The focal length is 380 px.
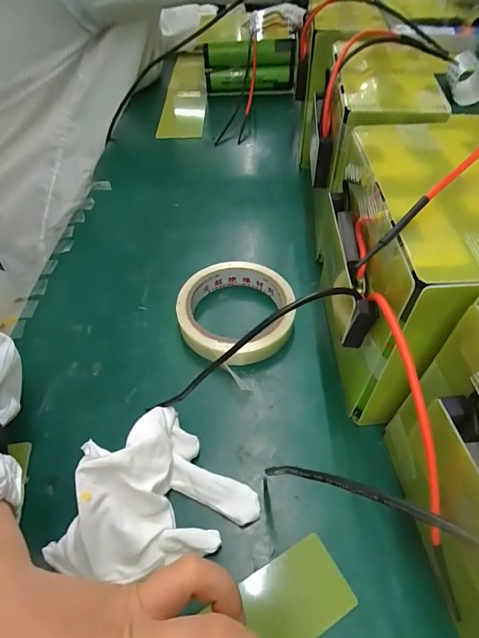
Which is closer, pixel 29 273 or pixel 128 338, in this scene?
pixel 128 338

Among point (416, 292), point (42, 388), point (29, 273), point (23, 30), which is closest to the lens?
point (416, 292)

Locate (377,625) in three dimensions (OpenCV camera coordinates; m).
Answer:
(0.074, 0.165, 0.203)

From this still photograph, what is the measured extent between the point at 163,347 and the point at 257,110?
47.2 cm

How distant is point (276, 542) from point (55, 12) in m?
0.59

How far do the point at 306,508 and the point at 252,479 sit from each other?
38mm

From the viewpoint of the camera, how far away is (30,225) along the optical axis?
66.0 cm

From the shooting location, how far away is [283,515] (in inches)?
9.32

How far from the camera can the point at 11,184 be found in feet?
2.07

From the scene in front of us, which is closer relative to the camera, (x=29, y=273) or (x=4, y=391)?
(x=4, y=391)

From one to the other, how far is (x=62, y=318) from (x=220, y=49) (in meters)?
0.47

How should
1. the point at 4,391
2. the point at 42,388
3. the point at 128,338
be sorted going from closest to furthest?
the point at 4,391 < the point at 42,388 < the point at 128,338

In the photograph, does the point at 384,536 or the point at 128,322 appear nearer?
the point at 384,536

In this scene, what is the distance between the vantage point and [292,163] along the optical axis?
50.1cm

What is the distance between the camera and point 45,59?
1.717ft

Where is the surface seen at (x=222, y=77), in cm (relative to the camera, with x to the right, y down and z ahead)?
(-2.8, -38.4, 60.0)

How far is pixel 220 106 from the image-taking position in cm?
60.5

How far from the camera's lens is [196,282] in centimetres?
33.8

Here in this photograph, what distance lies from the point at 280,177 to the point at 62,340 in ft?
1.13

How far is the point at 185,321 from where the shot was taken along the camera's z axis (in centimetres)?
30.9

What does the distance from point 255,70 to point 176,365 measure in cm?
52.9

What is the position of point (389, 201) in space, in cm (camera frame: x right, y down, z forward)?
(7.8, -6.1, 19.8)

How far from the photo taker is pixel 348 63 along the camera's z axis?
1.008ft
